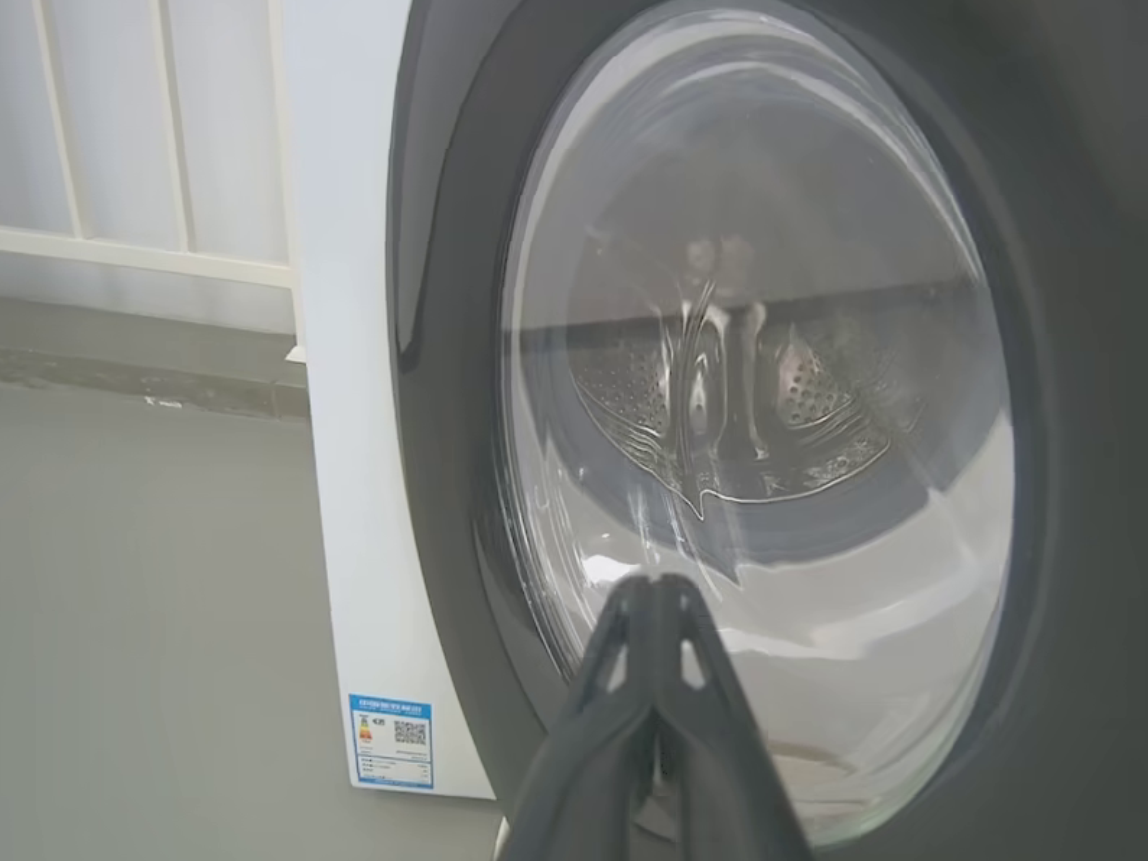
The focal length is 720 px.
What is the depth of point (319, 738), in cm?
68.5
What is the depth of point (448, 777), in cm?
61.0
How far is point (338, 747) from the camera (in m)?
0.68
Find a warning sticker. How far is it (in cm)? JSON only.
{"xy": [390, 724], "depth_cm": 57.9}
